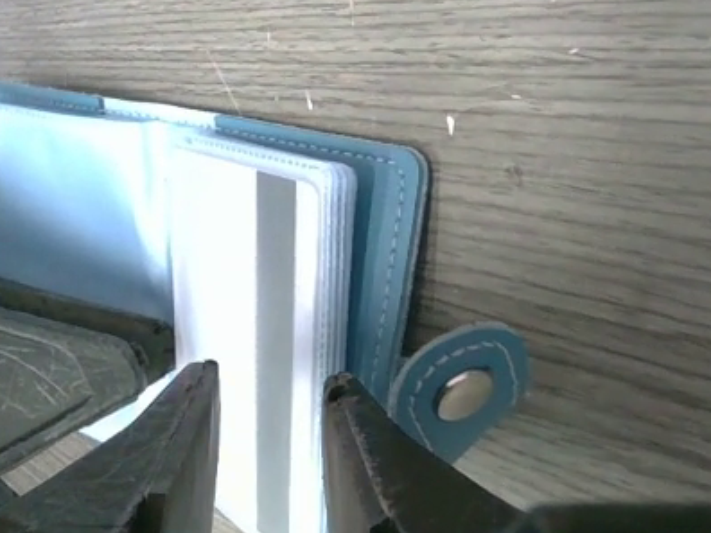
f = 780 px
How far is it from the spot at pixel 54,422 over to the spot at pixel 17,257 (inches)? 2.9 in
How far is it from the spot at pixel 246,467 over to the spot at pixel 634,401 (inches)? 3.6 in
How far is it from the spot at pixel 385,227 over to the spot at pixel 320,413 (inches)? 1.6 in
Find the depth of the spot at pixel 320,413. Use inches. 6.2 in
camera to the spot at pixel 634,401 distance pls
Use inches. 4.9 in
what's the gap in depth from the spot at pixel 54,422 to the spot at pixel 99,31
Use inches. 1.4 in
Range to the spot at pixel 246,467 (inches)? 7.0 in
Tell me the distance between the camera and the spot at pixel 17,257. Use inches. 8.9 in
